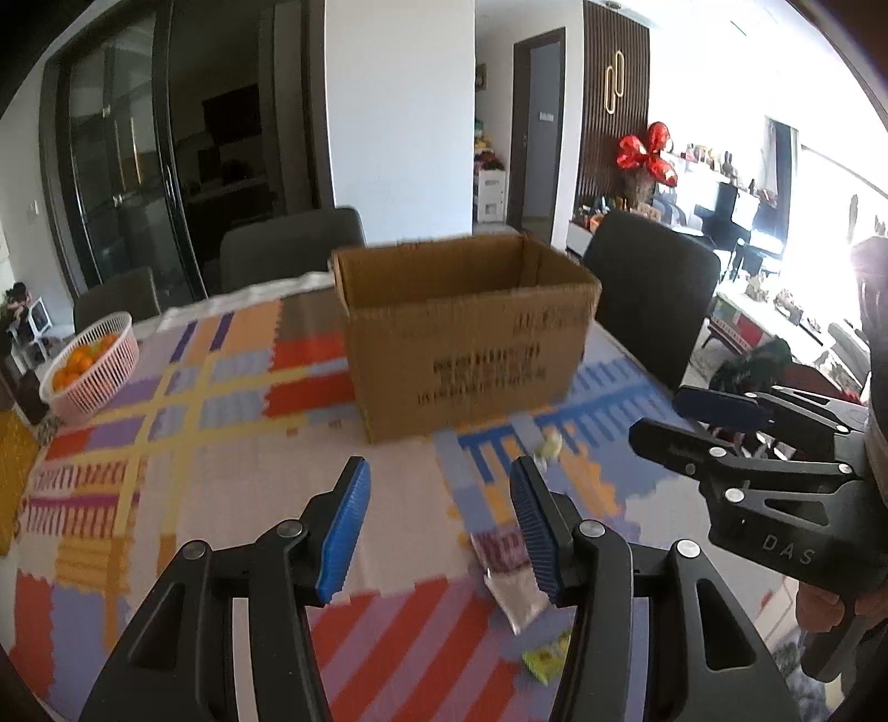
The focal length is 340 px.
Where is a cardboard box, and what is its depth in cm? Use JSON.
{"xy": [460, 329], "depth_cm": 26.6}
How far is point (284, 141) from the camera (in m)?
1.118
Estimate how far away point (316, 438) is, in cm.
33.9
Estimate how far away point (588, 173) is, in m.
2.048
